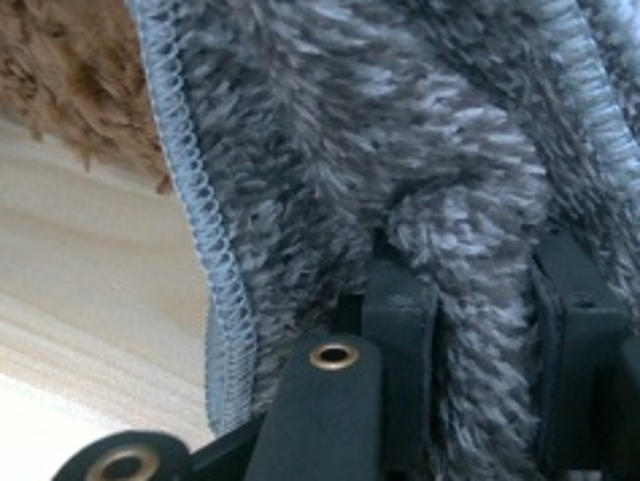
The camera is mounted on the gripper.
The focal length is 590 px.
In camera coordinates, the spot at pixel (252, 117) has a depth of 9.0 cm.
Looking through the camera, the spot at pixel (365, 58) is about 7.9 cm away.
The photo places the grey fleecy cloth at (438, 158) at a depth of 8.3 cm.
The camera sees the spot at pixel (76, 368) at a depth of 17.5 cm.
